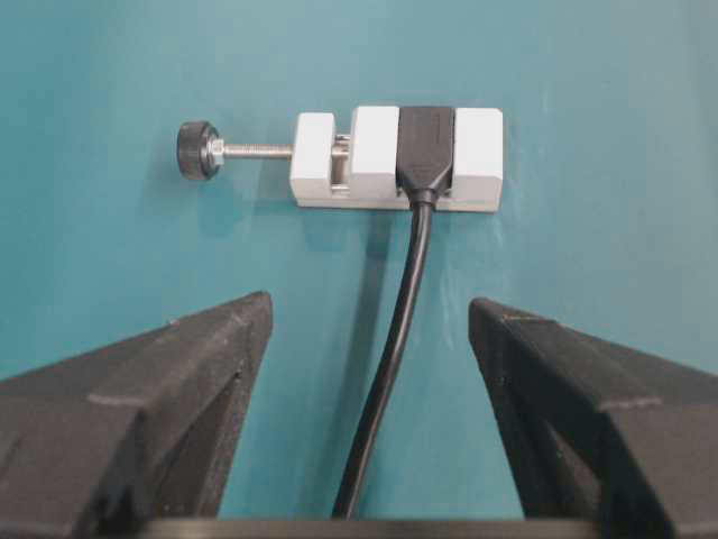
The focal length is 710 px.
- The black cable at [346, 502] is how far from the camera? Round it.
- 18 centimeters
